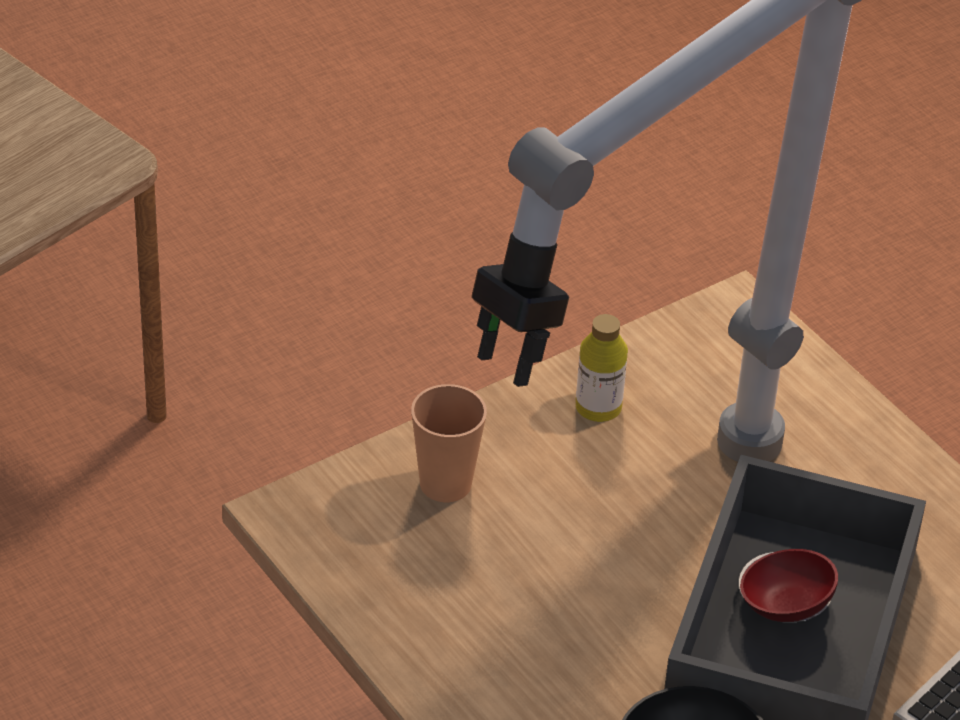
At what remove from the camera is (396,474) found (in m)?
3.067

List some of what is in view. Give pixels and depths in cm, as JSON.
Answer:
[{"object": "bottle", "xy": [601, 371], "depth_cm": 308.6}]

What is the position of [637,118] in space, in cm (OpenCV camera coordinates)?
(14.6, -22.4, 263.4)

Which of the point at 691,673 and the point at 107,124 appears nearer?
the point at 691,673

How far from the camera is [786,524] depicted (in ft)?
9.946

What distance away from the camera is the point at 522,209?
2639 mm

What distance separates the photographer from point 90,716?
3609 mm

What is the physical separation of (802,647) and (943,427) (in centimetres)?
120.9

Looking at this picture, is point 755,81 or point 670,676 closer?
point 670,676

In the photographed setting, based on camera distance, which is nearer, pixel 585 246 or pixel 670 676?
pixel 670 676

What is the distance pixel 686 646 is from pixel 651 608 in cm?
11.5

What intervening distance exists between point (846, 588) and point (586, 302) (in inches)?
51.55

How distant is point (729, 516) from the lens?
293.8 cm

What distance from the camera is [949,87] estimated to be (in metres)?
4.631

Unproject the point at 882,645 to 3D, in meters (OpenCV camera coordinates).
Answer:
(0.400, 0.284, 2.817)

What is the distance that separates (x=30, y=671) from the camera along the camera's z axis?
3.659 m

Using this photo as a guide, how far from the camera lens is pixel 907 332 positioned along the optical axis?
4196 millimetres

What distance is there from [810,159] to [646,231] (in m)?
1.510
